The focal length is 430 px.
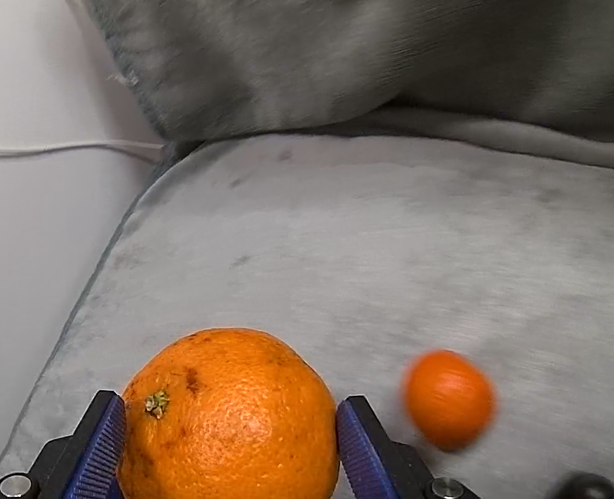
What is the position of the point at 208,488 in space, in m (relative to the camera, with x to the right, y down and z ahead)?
(-0.022, 0.057, 0.091)

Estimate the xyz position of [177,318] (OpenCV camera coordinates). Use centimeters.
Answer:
(-8.7, 4.6, 27.9)

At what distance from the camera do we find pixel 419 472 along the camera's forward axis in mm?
82

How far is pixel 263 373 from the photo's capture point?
11.0 cm

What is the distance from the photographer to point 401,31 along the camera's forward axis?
0.201 meters

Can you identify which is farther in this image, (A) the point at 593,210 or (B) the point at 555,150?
(B) the point at 555,150

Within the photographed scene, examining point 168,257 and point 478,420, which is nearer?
point 478,420

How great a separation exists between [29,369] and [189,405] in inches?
12.10

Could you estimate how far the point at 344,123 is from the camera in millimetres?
309

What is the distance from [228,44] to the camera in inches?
11.00

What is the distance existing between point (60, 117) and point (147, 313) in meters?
0.190

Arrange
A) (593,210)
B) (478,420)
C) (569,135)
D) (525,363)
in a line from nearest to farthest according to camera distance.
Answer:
(478,420)
(525,363)
(593,210)
(569,135)

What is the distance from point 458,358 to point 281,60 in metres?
0.211

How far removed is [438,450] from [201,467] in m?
0.118

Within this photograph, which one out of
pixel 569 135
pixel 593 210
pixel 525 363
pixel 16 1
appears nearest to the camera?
pixel 525 363

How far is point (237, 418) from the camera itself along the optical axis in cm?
10.0

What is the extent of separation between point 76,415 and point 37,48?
0.304 metres

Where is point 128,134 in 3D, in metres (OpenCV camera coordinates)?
(-0.163, -0.112, 0.375)

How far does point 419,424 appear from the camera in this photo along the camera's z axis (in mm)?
157

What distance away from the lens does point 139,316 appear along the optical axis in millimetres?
297

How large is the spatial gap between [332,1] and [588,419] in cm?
23.5

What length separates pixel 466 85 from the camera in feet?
0.777

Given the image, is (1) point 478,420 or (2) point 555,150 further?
(2) point 555,150
